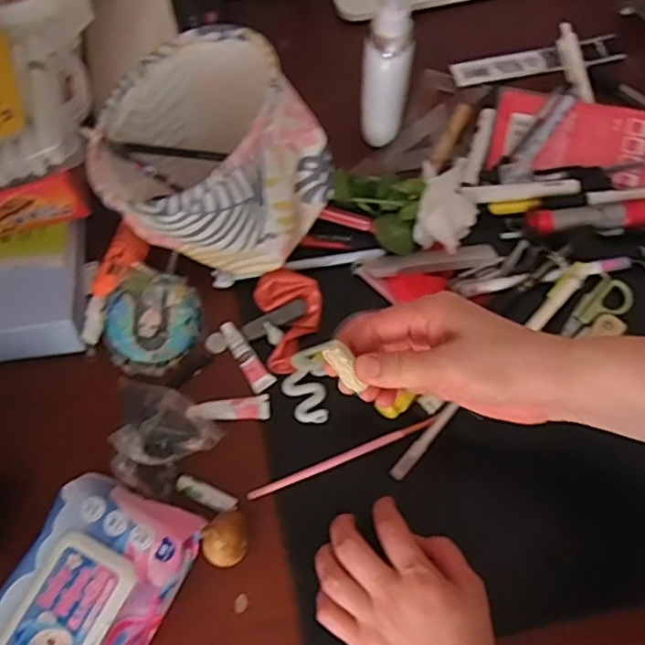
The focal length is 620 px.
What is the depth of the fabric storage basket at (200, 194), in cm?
50.3
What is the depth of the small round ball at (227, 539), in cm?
46.3
